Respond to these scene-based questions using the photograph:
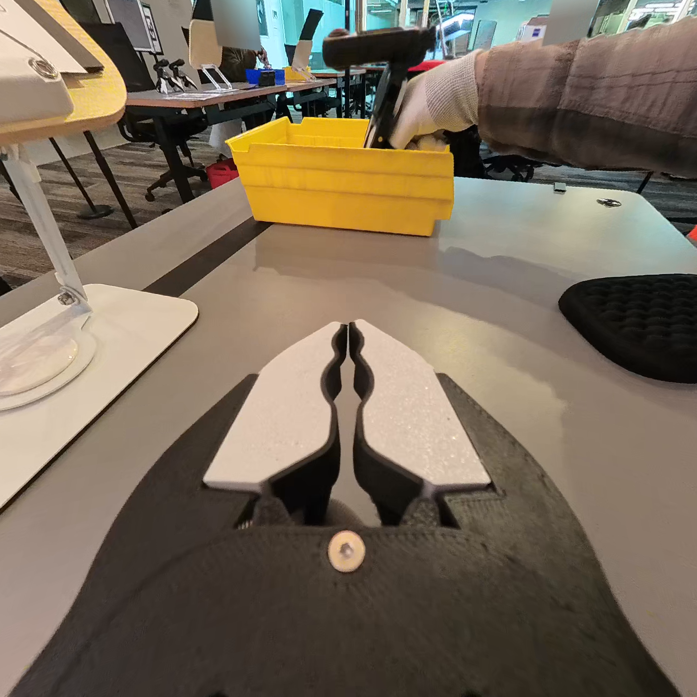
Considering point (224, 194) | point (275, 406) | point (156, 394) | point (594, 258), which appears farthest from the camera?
point (224, 194)

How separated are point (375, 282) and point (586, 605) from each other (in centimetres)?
31.0

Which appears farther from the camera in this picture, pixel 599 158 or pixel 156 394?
pixel 599 158

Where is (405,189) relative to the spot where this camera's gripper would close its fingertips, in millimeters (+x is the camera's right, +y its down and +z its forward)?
(71, -188, 222)

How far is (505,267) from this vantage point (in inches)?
13.98

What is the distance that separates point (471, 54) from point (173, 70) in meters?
2.649

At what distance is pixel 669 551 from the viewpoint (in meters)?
0.153

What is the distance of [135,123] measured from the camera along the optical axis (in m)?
2.211

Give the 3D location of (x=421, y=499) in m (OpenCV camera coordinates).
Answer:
(0.015, 0.031, 0.061)

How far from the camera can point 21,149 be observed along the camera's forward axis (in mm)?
185

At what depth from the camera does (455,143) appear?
1.978 m

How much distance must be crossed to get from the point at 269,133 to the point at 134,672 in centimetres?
58.1

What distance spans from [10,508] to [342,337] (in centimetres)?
22.1

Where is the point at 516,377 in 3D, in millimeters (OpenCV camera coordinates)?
(135, 23, 235)

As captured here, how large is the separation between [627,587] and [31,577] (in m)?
0.294

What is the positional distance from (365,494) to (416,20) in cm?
705.3

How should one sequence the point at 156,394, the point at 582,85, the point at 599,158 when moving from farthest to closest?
1. the point at 599,158
2. the point at 582,85
3. the point at 156,394

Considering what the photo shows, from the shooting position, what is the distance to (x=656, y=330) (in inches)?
9.58

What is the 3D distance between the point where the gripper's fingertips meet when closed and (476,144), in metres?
2.574

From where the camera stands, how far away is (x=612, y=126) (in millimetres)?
279

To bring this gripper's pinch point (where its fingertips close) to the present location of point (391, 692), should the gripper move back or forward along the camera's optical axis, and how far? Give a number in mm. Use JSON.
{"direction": "back", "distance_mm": 106}

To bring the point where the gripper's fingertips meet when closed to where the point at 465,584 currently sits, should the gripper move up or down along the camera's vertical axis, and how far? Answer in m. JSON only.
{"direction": "down", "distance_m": 0.047}

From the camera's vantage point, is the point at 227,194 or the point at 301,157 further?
the point at 227,194

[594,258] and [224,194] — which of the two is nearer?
[594,258]

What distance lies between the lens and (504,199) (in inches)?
20.44

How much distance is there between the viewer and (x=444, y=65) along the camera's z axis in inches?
13.15

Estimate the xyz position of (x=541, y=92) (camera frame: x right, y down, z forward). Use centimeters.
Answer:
(19.2, -25.6, 29.2)
